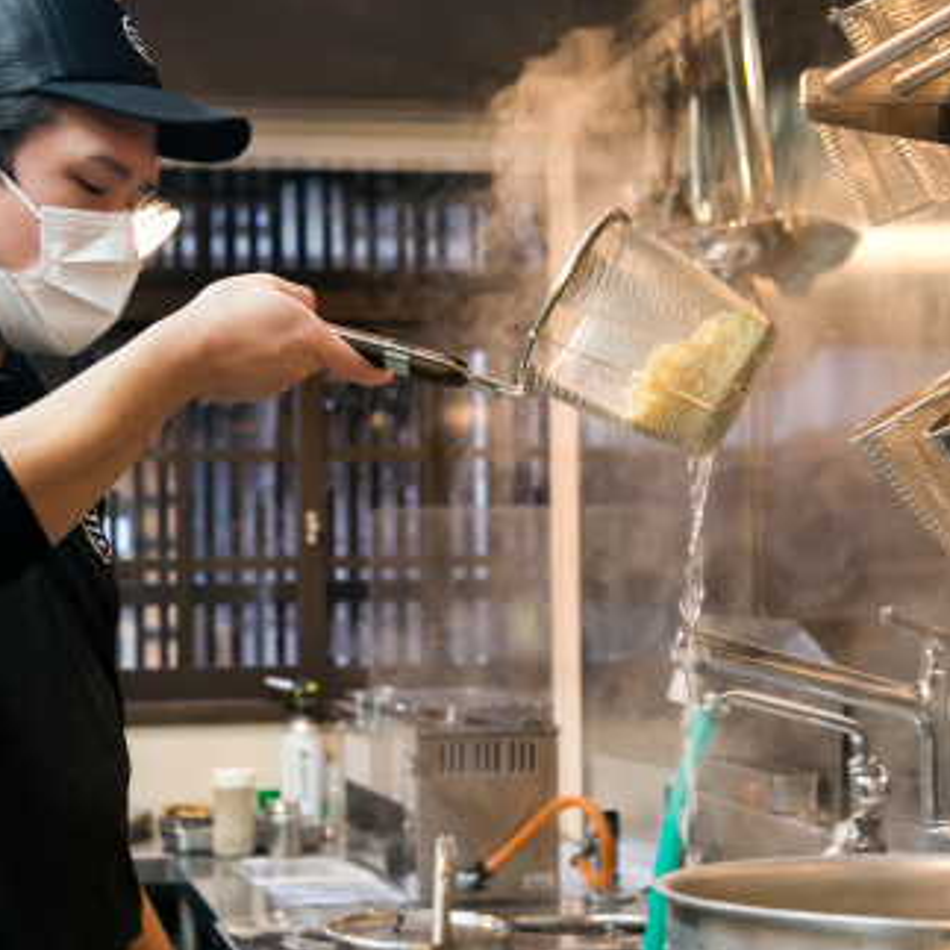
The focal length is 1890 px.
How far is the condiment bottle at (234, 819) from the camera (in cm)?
420.3
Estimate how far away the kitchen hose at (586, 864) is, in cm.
329.4
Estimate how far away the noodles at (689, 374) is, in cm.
176.2
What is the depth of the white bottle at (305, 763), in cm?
443.0
